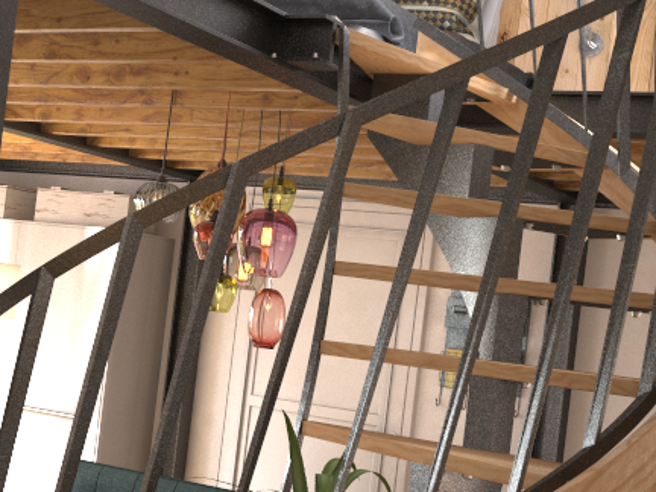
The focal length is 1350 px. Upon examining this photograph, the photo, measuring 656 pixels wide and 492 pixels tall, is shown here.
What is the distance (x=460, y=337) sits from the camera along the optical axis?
24.0ft

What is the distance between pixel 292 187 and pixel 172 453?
3242 millimetres

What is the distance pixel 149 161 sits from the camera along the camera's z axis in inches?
294

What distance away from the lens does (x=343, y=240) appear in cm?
768

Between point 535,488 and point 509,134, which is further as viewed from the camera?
point 509,134

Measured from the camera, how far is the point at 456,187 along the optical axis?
4228 millimetres

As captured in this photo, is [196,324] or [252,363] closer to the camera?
[196,324]

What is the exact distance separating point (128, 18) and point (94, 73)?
45.4 inches

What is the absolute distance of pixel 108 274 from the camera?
25.1ft

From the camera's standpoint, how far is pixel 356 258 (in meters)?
7.64

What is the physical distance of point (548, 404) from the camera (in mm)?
7014

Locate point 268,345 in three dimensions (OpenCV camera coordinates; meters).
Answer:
(-0.23, 0.38, 5.18)

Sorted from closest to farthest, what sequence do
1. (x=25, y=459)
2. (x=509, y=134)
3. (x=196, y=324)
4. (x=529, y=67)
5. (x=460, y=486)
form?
1. (x=196, y=324)
2. (x=460, y=486)
3. (x=509, y=134)
4. (x=529, y=67)
5. (x=25, y=459)

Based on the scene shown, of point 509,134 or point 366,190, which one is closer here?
point 366,190

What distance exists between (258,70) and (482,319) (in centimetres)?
149

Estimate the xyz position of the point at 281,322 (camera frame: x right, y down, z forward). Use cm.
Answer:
(-18, 30, 519)

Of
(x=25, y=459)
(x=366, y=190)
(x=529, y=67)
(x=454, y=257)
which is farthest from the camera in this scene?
(x=25, y=459)

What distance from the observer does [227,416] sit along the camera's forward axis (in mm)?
7863

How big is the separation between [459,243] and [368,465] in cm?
352

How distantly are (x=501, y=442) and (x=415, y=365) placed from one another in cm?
30

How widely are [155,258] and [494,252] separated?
5.23 m

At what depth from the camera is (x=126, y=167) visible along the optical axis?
8.26m

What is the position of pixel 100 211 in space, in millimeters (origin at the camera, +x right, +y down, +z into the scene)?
(-1330, -202, 7815)
